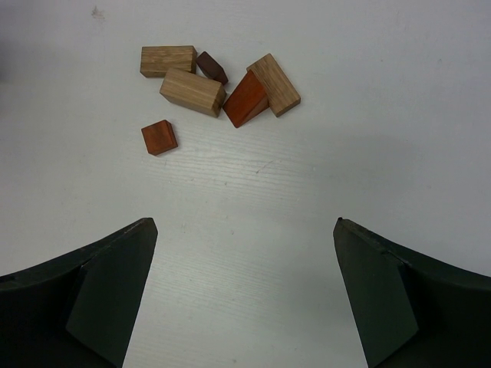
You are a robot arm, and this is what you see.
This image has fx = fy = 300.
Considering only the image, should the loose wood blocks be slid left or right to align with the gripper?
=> right
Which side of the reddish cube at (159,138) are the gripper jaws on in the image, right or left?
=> right
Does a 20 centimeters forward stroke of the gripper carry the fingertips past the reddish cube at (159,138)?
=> yes
